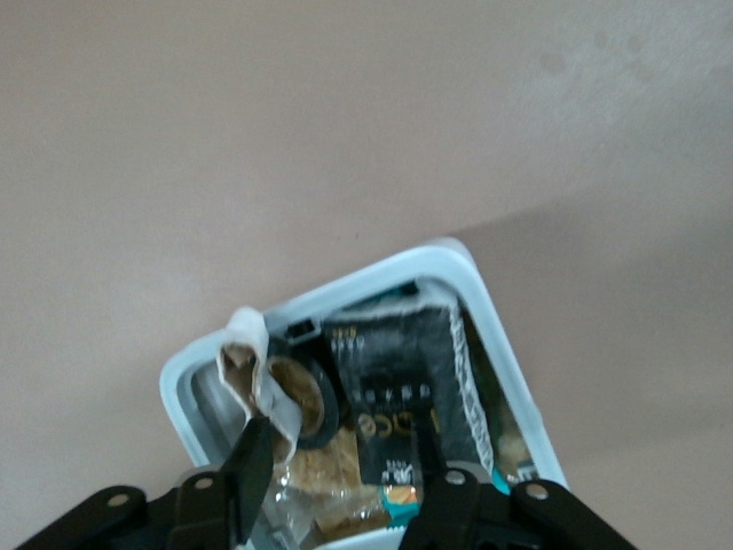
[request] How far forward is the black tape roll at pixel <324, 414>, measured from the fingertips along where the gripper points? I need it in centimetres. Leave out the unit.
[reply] 1.4
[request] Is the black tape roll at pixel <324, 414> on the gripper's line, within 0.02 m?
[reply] Yes
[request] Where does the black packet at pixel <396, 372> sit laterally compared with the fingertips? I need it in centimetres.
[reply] right: 2.0
